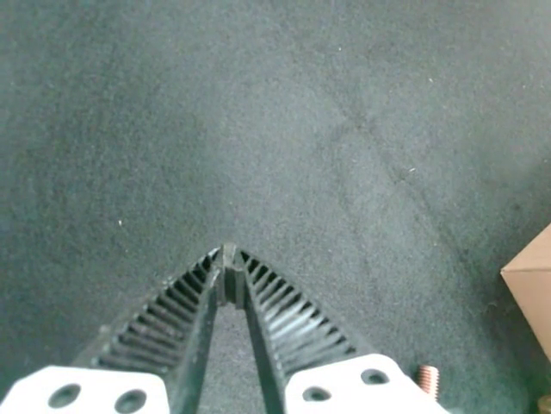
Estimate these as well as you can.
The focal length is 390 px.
point (400, 119) further from lens than point (53, 158) -> Yes
Is it point (143, 128) or point (535, 147) that's closer to the camera? -> point (143, 128)
